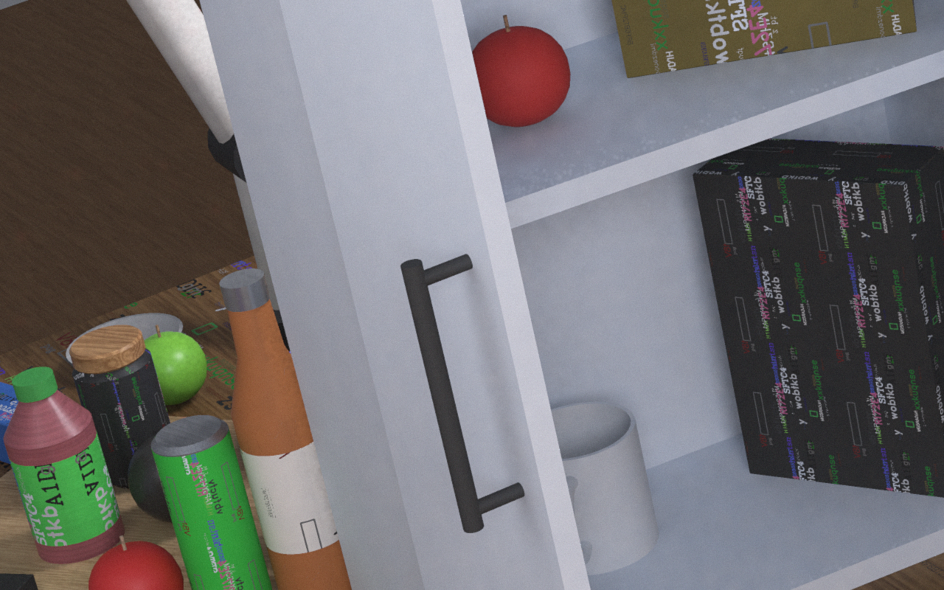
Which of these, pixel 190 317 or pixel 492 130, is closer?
pixel 492 130

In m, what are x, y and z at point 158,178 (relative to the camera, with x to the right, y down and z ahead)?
(-0.589, -0.219, 5.435)

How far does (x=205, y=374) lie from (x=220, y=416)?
0.044 m

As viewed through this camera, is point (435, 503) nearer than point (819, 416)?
Yes

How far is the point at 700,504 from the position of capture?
193.4 cm

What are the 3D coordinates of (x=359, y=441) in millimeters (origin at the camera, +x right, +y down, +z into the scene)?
(-69, 90, 1766)

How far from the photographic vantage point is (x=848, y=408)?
188.4cm

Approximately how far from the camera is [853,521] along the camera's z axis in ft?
6.132

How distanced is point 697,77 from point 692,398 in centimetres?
29.9

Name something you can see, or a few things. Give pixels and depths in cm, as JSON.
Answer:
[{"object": "mug", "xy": [606, 484], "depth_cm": 185.3}]

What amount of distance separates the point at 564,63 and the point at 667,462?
0.371 meters

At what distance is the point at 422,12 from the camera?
1.371m

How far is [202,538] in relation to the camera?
1.924 metres

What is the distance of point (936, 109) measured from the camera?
1.902 m

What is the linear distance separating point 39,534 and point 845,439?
591mm

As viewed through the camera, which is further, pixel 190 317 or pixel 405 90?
pixel 190 317

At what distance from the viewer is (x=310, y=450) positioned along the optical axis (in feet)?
6.266

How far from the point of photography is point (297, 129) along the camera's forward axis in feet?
5.399
